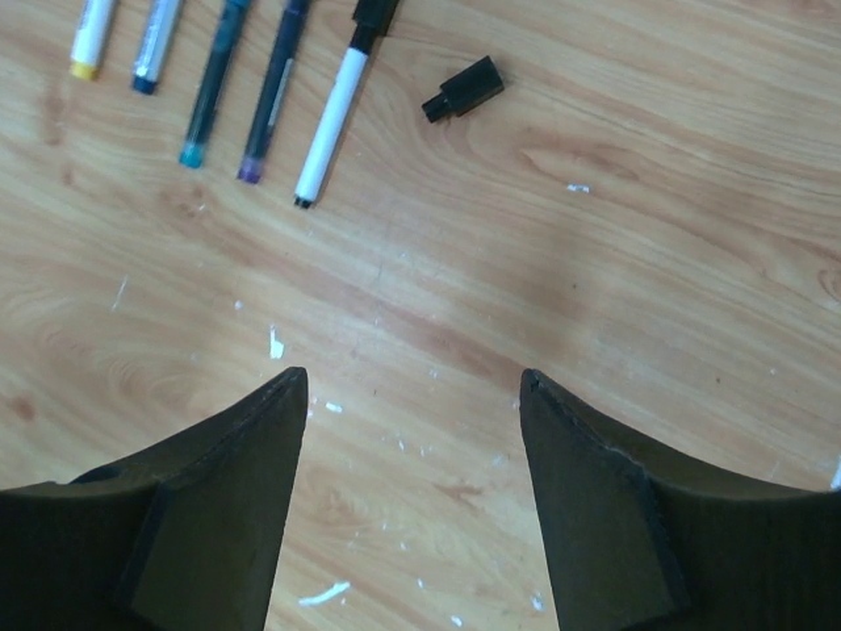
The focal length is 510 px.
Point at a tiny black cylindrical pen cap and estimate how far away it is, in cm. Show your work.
Position in the image: (475, 84)
Edge pixels: (426, 115), (497, 71)
Span in pixels = sqrt((497 - 426)**2 + (115 - 71)**2) = 84 px
True span ~ 3.3 cm
Distance = focal length * true span / span in pixels = 510 * 3.3 / 84 = 20.0 cm
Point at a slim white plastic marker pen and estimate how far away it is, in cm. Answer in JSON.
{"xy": [375, 25], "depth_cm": 21.0}
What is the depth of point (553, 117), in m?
0.210
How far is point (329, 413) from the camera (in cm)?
25.5
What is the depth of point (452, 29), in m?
0.213
